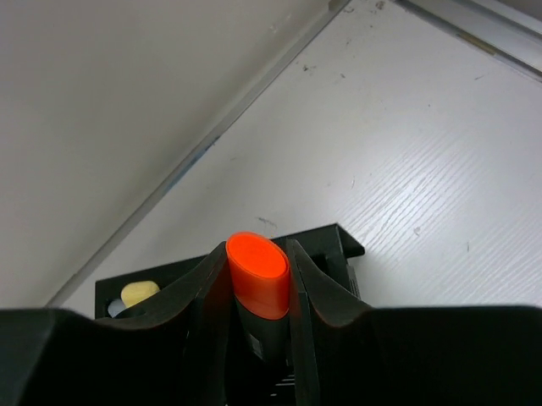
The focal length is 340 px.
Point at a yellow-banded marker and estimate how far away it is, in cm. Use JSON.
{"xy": [134, 292], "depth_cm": 20.6}
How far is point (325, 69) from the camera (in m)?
0.37
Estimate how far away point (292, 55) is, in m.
0.39
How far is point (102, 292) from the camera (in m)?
0.24
